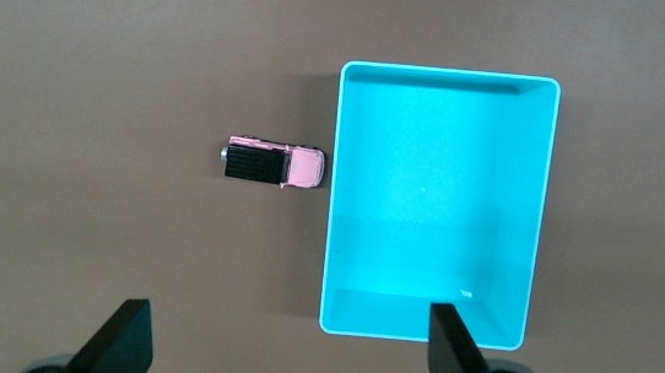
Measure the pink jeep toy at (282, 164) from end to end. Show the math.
Actual span ≈ 13.2 cm
Edge pixels: (221, 154), (323, 171)
Span in the image = √((323 − 221)² + (171 − 154)²) = 103 px
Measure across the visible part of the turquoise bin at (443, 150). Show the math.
Actual span ≈ 25.9 cm
Edge pixels: (331, 195), (542, 215)
Span in the image = √((542 − 331)² + (215 − 195)²) = 212 px
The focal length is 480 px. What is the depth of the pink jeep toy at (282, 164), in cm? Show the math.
Distance = focal length × actual span ÷ span in the image = 480 × 13.2 ÷ 103 = 61.5 cm
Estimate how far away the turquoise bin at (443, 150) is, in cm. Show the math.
Distance = focal length × actual span ÷ span in the image = 480 × 25.9 ÷ 212 = 58.6 cm
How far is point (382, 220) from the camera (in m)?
0.643
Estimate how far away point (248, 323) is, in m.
0.666
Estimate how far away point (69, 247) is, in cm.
66.3
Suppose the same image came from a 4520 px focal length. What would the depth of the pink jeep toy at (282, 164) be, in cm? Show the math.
Distance = focal length × actual span ÷ span in the image = 4520 × 13.2 ÷ 103 = 579.3 cm
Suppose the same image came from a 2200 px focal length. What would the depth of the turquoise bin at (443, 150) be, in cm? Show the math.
Distance = focal length × actual span ÷ span in the image = 2200 × 25.9 ÷ 212 = 268.8 cm
